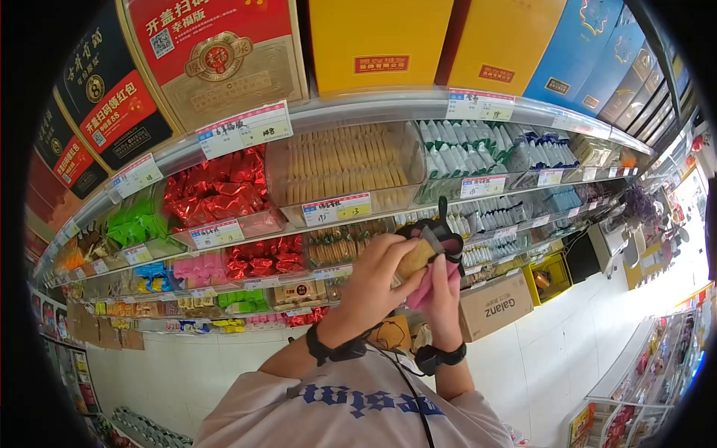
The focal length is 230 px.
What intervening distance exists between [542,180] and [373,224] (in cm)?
49.7

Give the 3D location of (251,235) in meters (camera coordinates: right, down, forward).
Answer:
(-0.222, 0.011, 0.373)

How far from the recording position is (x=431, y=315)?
30.7cm

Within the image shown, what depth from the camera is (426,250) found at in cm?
30.1

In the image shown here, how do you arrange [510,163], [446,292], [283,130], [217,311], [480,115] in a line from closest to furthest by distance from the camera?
[283,130], [480,115], [446,292], [510,163], [217,311]

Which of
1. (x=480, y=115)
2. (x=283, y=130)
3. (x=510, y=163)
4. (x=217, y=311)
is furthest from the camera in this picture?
(x=217, y=311)

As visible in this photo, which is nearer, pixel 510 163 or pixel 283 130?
pixel 283 130

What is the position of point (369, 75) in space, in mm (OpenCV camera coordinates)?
(-4, -146, 182)

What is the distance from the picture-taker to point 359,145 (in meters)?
0.46

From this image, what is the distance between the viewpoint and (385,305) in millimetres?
283

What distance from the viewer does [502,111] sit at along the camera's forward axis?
9.34 inches

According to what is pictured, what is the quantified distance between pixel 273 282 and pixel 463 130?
1.968 feet

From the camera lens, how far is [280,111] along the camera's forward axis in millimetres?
186

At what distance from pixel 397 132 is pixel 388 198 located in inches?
6.65

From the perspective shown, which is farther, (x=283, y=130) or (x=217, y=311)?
(x=217, y=311)

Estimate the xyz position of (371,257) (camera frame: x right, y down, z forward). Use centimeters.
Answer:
(-0.4, 3.4, 27.8)

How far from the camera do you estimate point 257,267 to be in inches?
21.95

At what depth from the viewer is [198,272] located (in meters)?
0.56

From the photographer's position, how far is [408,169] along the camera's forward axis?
0.44m

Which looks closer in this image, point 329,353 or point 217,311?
point 329,353

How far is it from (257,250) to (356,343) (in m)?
0.39

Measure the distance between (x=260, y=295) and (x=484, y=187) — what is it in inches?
32.80

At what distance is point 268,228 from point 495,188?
43.0cm
